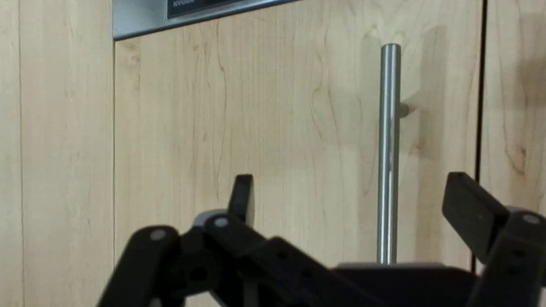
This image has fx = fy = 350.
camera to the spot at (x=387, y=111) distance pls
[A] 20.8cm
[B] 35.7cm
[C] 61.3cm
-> A
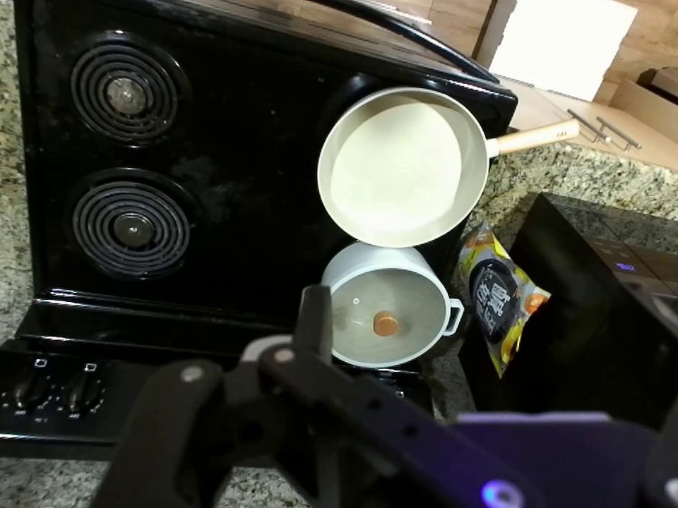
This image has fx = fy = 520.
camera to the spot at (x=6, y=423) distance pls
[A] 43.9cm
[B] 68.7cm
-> B
